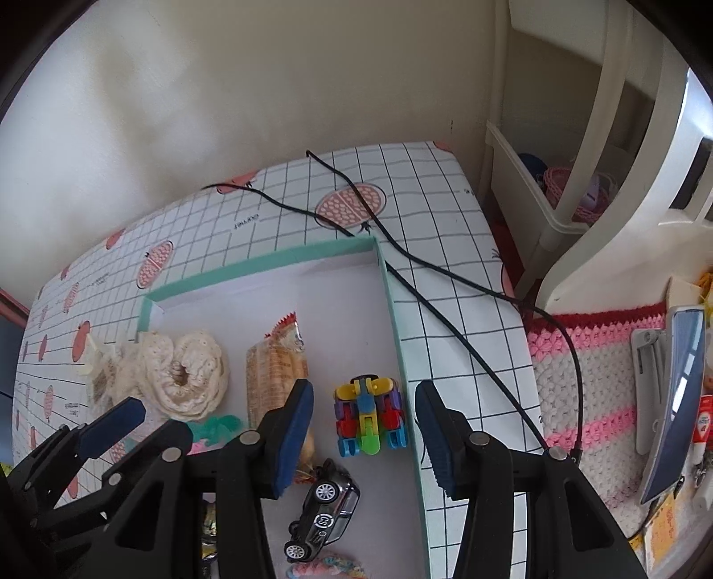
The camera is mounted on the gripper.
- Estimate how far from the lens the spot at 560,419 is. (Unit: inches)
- roughly 5.8 in
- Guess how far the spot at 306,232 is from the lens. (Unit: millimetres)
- roughly 241 mm
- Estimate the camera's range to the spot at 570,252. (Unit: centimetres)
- roughly 12.3 cm
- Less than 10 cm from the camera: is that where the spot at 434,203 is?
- nope
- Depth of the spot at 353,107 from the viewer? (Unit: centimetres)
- roughly 29.1 cm
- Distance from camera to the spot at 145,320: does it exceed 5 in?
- yep
